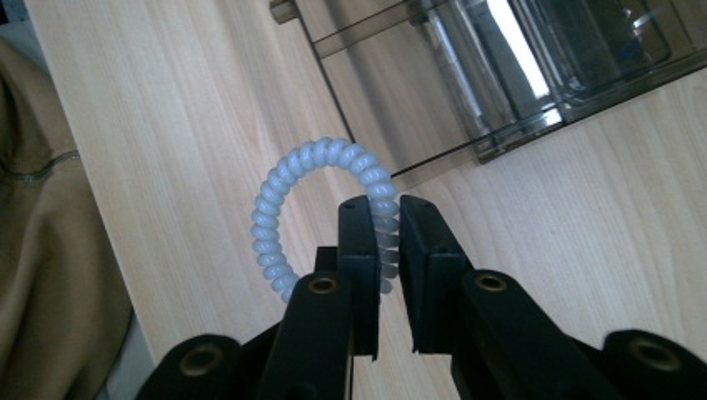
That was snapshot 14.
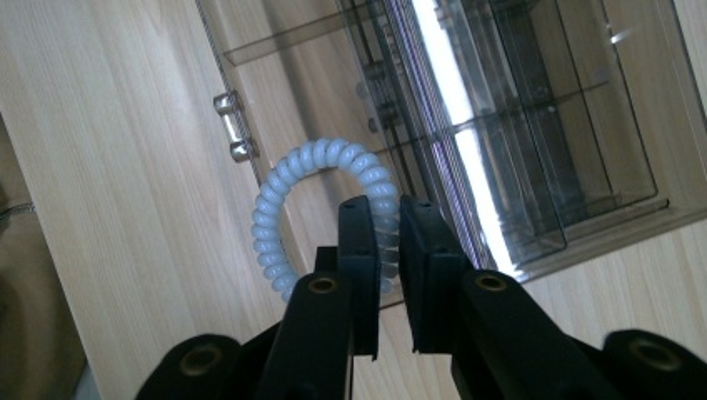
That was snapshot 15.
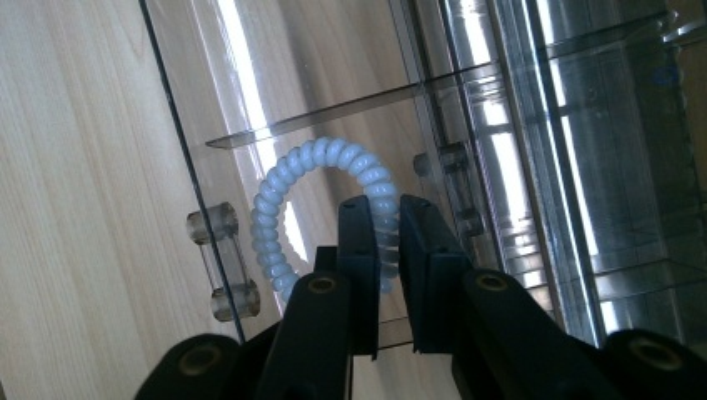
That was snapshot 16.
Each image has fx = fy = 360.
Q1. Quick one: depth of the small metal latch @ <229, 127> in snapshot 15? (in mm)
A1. about 182 millimeters

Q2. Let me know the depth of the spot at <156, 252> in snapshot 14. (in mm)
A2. about 249 millimeters

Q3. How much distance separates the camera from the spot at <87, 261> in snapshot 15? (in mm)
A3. about 261 millimeters

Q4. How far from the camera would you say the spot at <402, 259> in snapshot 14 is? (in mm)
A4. about 94 millimeters

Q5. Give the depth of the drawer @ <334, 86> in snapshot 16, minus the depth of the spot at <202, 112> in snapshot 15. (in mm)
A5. -77 millimeters

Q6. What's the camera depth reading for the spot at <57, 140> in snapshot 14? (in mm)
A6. about 286 millimeters

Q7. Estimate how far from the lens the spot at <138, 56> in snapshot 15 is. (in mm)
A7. about 258 millimeters

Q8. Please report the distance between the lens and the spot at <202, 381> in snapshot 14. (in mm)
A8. about 51 millimeters

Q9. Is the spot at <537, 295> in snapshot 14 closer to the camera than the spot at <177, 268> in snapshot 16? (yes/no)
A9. no

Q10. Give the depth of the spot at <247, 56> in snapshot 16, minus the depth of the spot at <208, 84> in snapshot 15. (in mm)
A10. -77 millimeters

